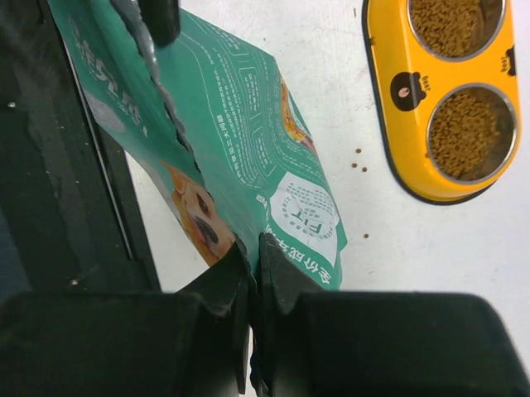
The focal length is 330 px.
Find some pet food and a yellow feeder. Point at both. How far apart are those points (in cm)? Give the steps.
Pet food: pixel (464, 133), depth ≈ 44.7 cm
Yellow feeder: pixel (385, 50), depth ≈ 43.8 cm
Offset in the image plane ≈ 15.8 cm
Depth offset = 44.7 − 43.8 = 0.9 cm
Straight-line distance = √(offset in the image plane² + depth offset²) = √(15.8² + 0.9²) = 15.8 cm
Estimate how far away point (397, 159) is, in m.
0.472
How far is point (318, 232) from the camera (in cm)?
19.4
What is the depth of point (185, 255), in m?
0.463
